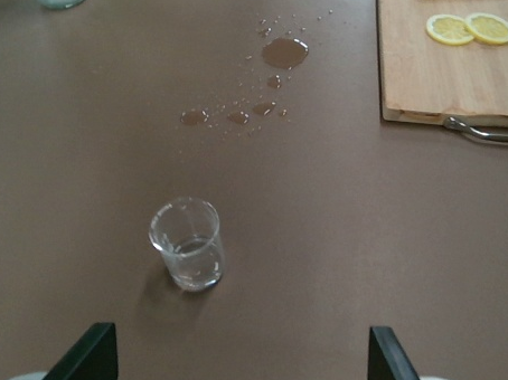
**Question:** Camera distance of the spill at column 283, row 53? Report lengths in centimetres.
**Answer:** Maybe 52.2 cm.

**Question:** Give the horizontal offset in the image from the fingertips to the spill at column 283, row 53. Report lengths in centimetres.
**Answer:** It comes to 2.5 cm right.

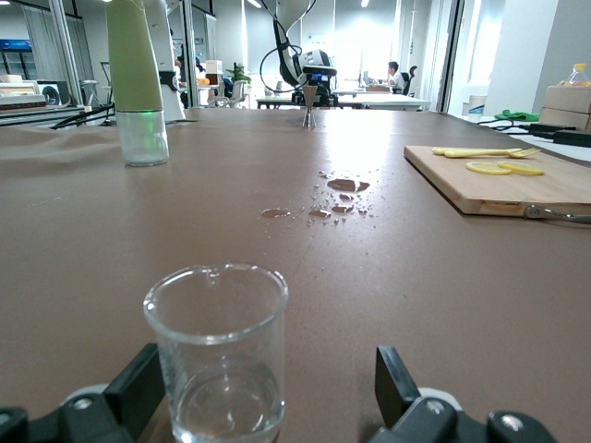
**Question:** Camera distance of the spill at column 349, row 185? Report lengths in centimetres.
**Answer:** Maybe 47.6 cm.

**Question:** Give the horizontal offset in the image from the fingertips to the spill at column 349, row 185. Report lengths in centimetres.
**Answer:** It comes to 8.3 cm right.

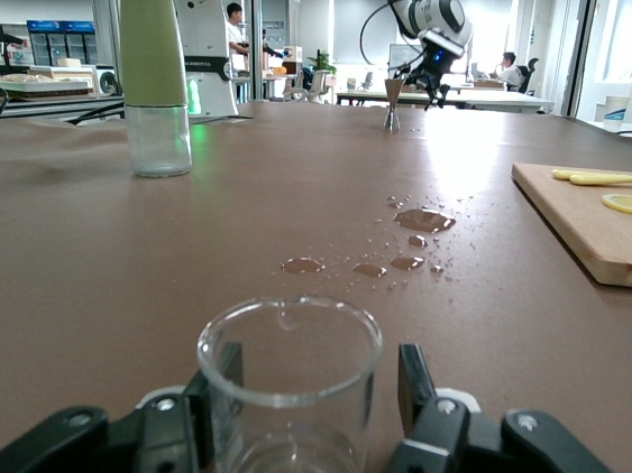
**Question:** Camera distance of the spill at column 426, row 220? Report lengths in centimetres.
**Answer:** Maybe 40.4 cm.

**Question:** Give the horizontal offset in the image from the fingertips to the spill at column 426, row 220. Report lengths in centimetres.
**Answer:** It comes to 8.4 cm right.

